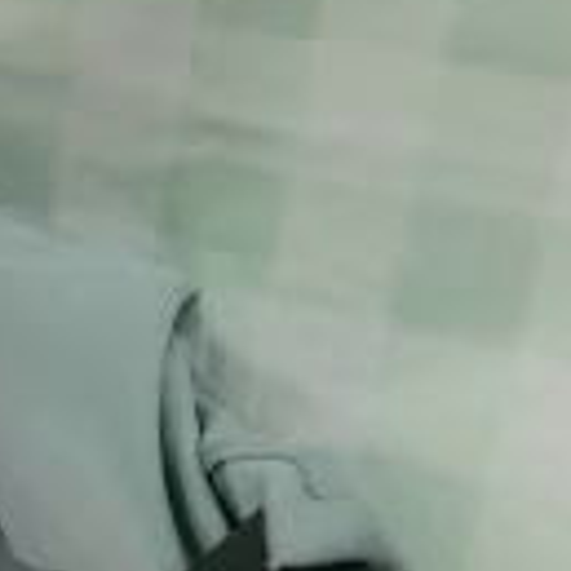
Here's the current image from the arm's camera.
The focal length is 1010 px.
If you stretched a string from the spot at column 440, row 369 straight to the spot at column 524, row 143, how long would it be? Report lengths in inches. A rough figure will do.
Around 3 in.

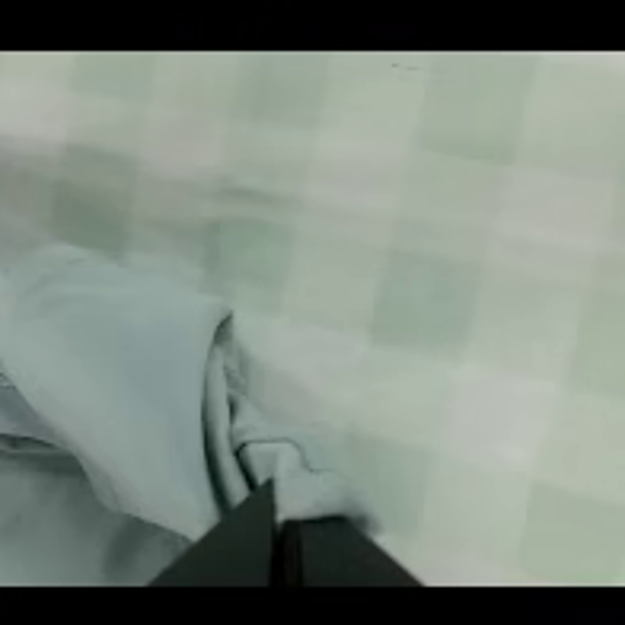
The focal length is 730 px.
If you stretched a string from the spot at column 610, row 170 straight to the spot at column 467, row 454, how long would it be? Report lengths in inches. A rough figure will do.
Around 5 in.

